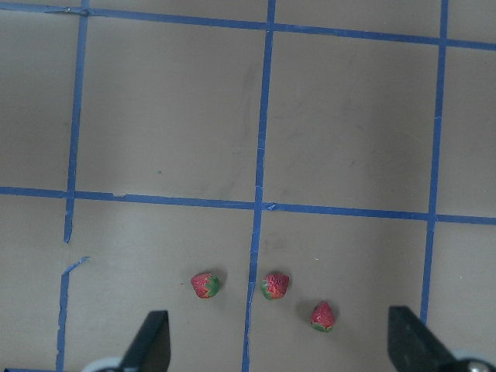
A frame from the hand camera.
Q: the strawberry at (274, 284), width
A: Something like 33 mm.
